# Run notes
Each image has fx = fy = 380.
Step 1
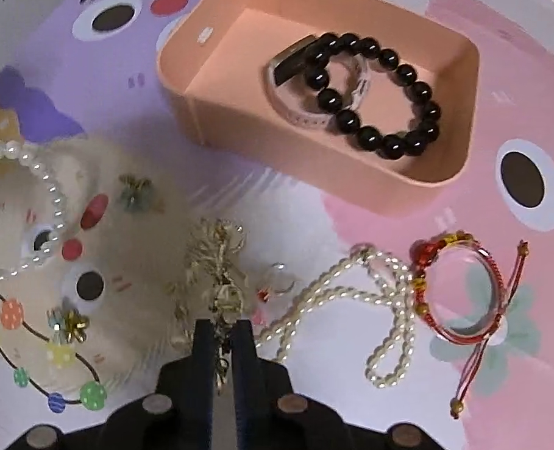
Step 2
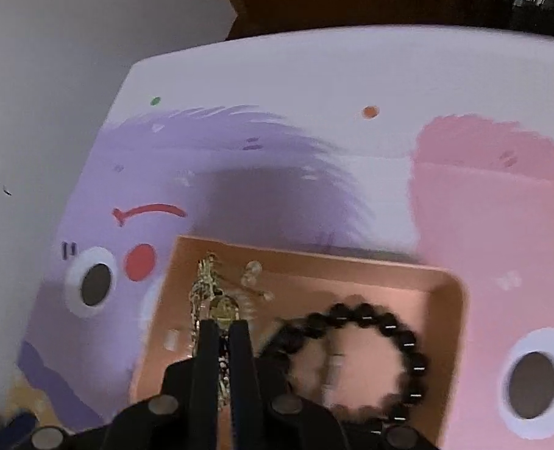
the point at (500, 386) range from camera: 7 inches
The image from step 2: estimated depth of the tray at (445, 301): 8 inches
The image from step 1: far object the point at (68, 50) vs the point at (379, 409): The point at (68, 50)
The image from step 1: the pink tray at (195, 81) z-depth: 9 inches
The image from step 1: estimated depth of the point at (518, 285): 8 inches
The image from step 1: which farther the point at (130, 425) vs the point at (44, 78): The point at (44, 78)
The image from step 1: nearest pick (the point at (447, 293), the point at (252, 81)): The point at (447, 293)
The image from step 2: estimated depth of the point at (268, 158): 12 inches
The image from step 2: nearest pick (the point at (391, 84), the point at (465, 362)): The point at (465, 362)
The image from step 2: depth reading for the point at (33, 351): 12 inches
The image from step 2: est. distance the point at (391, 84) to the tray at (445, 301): 7 inches
